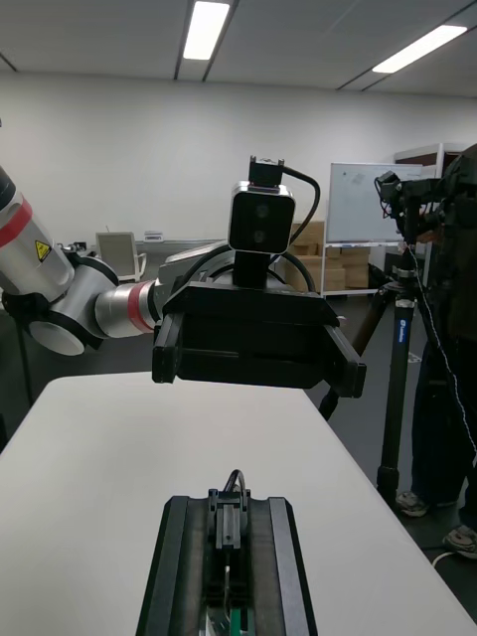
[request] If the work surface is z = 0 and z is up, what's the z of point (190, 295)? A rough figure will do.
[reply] About 44 cm
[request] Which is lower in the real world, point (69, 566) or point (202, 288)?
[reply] Point (69, 566)
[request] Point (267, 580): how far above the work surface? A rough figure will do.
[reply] About 42 cm
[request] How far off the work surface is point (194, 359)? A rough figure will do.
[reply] About 39 cm
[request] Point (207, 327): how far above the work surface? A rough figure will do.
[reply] About 41 cm
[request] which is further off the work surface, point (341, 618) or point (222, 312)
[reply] Point (222, 312)
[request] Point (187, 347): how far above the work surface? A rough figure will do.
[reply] About 40 cm
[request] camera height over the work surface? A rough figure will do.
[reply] About 49 cm
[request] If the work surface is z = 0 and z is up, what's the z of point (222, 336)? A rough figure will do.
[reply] About 41 cm
